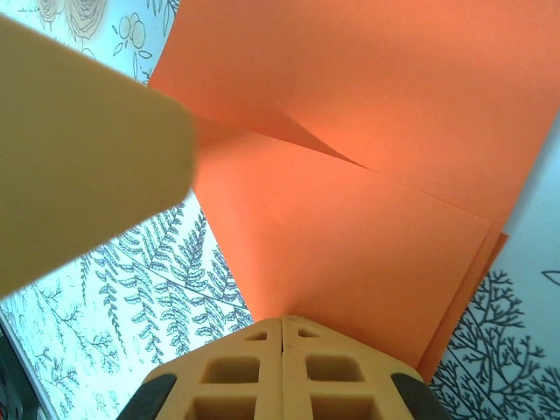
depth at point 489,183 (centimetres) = 6.2
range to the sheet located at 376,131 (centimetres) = 7.3
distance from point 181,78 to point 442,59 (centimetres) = 8.0
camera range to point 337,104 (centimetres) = 7.8
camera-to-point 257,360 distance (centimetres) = 7.1
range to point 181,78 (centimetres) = 11.2
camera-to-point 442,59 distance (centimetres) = 6.5
